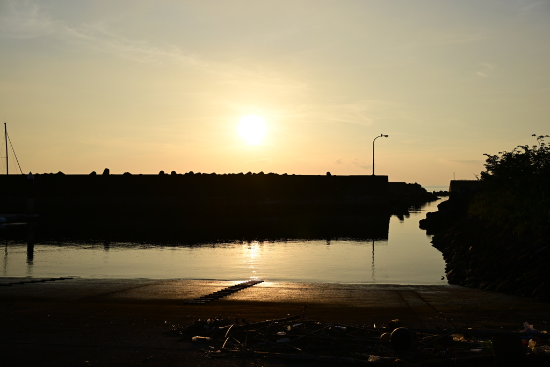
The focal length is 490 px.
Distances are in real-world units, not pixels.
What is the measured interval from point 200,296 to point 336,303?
3.62 m

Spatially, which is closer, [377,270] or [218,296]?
[218,296]

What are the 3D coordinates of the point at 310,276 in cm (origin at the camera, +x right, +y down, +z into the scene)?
(158, 414, 2152)

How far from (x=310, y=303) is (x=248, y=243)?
78.5ft

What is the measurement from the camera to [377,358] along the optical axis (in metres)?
6.87

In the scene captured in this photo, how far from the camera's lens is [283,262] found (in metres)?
26.6

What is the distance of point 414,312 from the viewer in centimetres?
1041

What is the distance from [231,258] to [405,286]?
1391cm

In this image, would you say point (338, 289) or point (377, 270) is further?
point (377, 270)

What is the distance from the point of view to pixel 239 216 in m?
65.5

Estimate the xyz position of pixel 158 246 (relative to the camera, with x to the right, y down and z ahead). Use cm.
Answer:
(-802, 435, 3331)

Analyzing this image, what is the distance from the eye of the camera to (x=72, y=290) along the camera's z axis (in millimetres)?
13688

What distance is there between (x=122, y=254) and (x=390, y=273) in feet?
52.0

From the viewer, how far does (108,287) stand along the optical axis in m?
14.6

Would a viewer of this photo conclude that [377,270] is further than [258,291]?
Yes

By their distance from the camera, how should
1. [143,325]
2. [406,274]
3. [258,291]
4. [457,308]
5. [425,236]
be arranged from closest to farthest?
[143,325]
[457,308]
[258,291]
[406,274]
[425,236]

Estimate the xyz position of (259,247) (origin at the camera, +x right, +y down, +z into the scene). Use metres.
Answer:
(-1.08, 4.40, 33.16)

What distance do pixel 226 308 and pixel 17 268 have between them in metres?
16.4

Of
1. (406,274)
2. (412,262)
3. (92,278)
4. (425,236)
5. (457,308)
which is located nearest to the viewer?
(457,308)

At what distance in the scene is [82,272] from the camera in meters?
22.5

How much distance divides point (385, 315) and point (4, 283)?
40.5ft

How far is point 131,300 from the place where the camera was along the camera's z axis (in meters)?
12.3

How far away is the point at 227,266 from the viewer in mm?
24734
